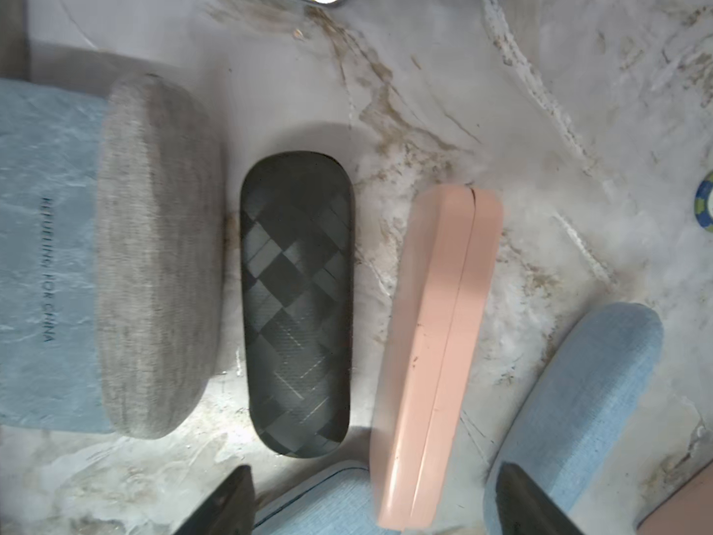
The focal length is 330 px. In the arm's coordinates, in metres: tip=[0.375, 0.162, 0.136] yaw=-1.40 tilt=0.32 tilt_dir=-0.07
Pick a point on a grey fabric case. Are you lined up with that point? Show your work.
Grey fabric case: pixel (157, 256)
Where the gripper would land: (365, 347)
Offset right in the picture ≈ -0.089 m
Offset up in the picture ≈ 0.057 m
Picture right, in the arm's axes = (cos(yaw), sin(yaw)) = (cos(-1.40), sin(-1.40)) = (0.170, -0.985)
Picture up, in the arm's axes = (-sin(yaw), cos(yaw)) = (0.985, 0.170)
Move = offset right * picture right + offset up * picture up = -0.089 * (0.170, -0.985) + 0.057 * (0.985, 0.170) = (0.041, 0.097) m
Goal = tip + move = (0.375, 0.162) + (0.041, 0.097) = (0.416, 0.259) m
Distance to move = sqrt(0.041^2 + 0.097^2) = 0.105 m
Lined up (within 0.02 m)? 0.105 >= 0.02, so no
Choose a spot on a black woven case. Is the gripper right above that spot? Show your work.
Black woven case: pixel (295, 302)
Where the gripper would land: (365, 347)
Offset right in the picture ≈ -0.037 m
Offset up in the picture ≈ 0.035 m
Picture right, in the arm's axes = (cos(yaw), sin(yaw)) = (cos(-1.40), sin(-1.40)) = (0.170, -0.985)
Picture up, in the arm's axes = (-sin(yaw), cos(yaw)) = (0.985, 0.170)
Move = offset right * picture right + offset up * picture up = -0.037 * (0.170, -0.985) + 0.035 * (0.985, 0.170) = (0.028, 0.042) m
Goal = tip + move = (0.375, 0.162) + (0.028, 0.042) = (0.403, 0.204) m
Distance to move = sqrt(0.028^2 + 0.042^2) = 0.050 m
Lined up (within 0.02 m)? 0.050 >= 0.02, so no
